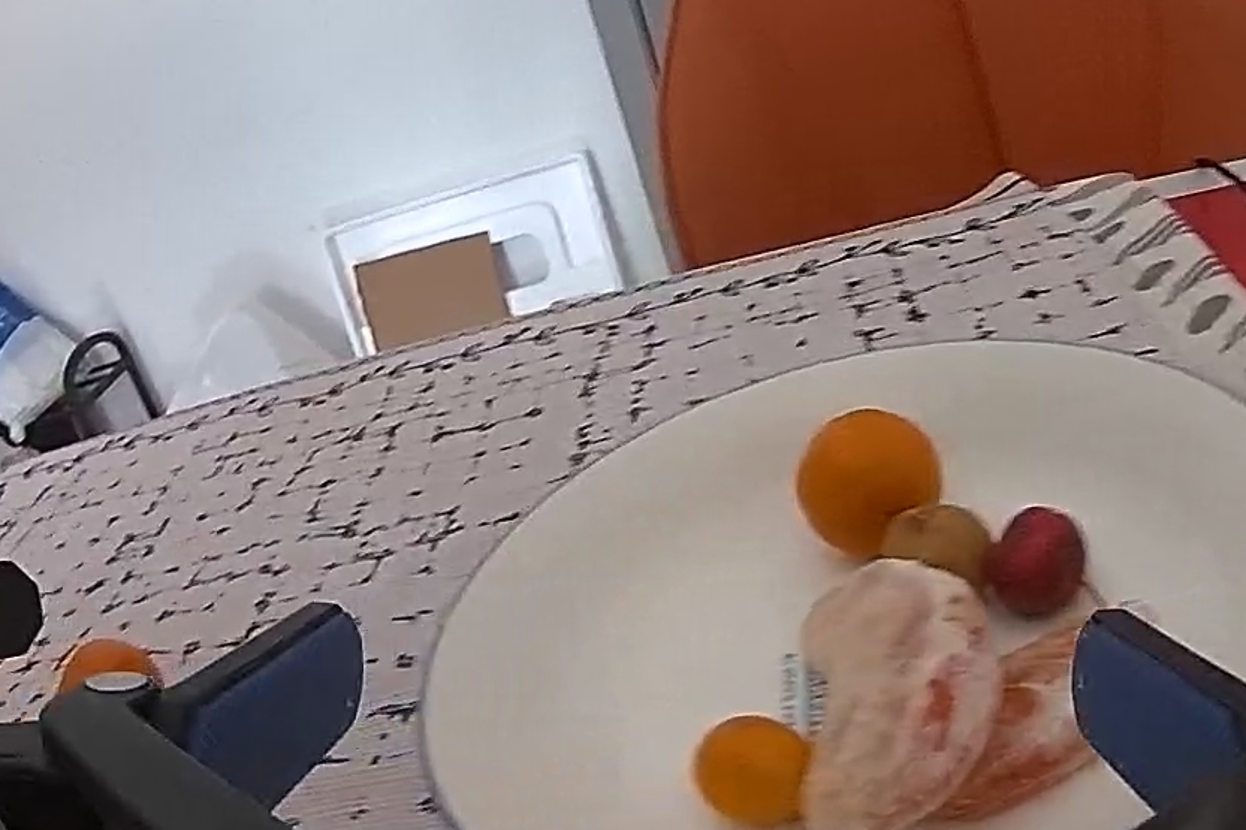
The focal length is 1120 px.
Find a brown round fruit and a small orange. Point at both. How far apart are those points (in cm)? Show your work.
Brown round fruit: at (949, 537), depth ≈ 25.7 cm
Small orange: at (866, 464), depth ≈ 28.1 cm
Offset across the image ≈ 2.3 cm
Depth offset = 28.1 − 25.7 = 2.4 cm
Straight-line distance = √(offset across the image² + depth offset²) = √(2.3² + 2.4²) = 3.3 cm
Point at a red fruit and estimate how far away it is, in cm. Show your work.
Location: (1040, 551)
Edge pixels: (1007, 609), (1070, 518)
Apparent size = √((1070 − 1007)² + (609 − 518)²) = 111 px
True size ≈ 2.6 cm
Distance = focal length × true size ÷ apparent size = 1120 × 2.6 ÷ 111 = 26.2 cm
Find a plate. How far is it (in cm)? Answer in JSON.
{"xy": [642, 612], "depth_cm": 28.7}
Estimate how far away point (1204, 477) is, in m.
0.246
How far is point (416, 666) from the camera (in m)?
0.310
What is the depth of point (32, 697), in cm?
33.4
